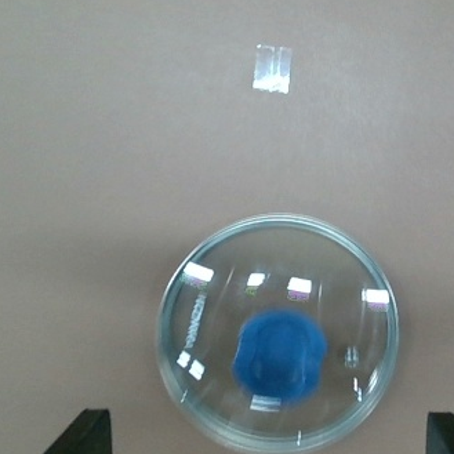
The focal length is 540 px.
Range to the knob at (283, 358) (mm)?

Roughly 332 mm.

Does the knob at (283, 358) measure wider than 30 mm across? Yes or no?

Yes.

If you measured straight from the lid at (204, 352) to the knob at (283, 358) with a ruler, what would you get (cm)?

I'd say 7.9 cm.

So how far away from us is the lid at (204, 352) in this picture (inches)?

It's roughly 15.1 in from the lens.

